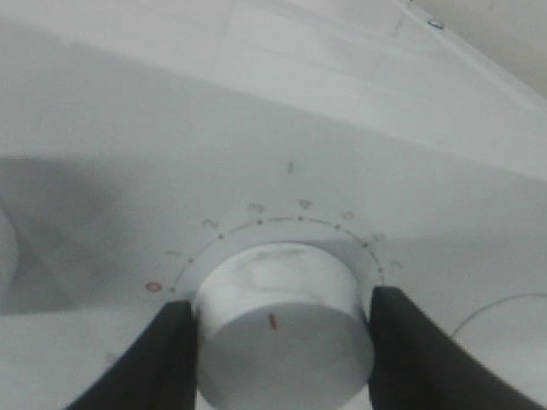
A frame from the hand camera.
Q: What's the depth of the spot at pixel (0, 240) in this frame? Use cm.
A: 10 cm
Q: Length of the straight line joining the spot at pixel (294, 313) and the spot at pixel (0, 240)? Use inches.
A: 2 in
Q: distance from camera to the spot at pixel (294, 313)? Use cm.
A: 11 cm
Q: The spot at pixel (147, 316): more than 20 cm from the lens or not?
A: no
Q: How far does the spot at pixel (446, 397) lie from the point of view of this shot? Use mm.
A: 78 mm
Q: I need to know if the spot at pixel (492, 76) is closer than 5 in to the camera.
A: no
